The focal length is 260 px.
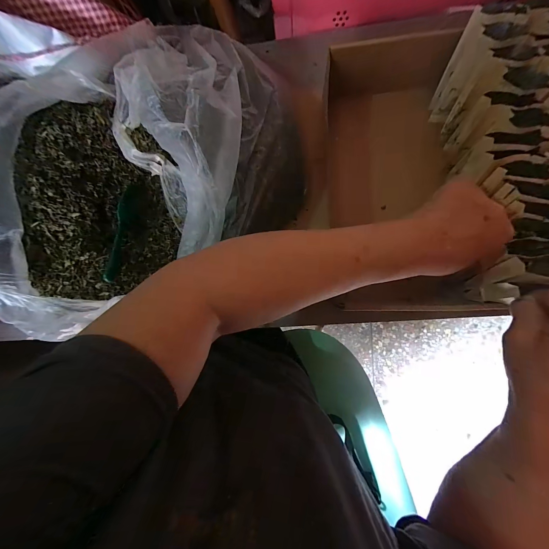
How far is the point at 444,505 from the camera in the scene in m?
0.273

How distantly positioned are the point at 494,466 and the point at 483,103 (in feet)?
1.212

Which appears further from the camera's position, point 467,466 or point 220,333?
point 467,466

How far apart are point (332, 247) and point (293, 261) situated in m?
0.035

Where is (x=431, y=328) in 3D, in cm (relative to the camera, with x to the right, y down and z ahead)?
(53.2, 18.2, 86.6)

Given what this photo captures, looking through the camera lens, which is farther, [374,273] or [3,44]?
[3,44]

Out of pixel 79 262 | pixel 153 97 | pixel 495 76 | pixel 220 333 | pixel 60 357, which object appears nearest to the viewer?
pixel 60 357

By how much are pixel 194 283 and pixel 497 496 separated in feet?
1.130

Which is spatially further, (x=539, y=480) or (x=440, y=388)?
(x=440, y=388)

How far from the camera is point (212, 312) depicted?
175mm

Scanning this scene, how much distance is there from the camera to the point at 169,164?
1.082ft

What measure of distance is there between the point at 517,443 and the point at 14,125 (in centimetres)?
61.0

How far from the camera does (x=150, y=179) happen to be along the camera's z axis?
37.8cm

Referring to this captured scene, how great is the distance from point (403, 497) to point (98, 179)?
0.664 m

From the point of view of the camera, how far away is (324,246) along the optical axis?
8.20 inches

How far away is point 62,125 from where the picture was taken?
30.7 centimetres

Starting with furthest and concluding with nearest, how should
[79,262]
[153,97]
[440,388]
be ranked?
[440,388]
[79,262]
[153,97]

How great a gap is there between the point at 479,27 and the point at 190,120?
32.6 cm

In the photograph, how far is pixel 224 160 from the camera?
274mm

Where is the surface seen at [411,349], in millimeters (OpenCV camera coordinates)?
(462, 252, 866)

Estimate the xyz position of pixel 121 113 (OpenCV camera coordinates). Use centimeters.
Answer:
(-17.9, -18.8, 30.0)

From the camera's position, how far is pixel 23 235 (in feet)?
1.090

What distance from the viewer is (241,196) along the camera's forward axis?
31.6 cm
